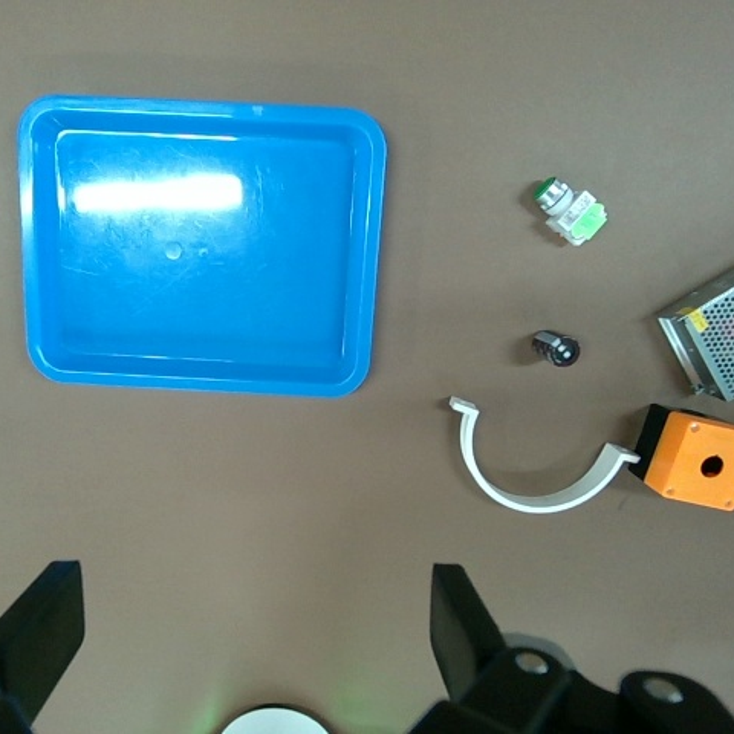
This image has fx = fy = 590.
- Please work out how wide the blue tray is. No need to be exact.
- 329 mm.
